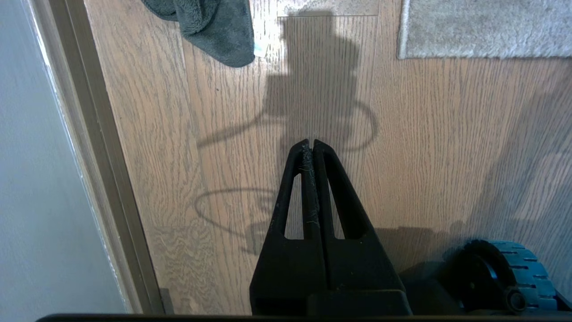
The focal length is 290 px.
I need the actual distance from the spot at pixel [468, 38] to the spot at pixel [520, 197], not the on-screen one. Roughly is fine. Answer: 28 cm
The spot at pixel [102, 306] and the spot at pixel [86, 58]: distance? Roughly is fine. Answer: 36 cm
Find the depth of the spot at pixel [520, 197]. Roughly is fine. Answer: 47 cm
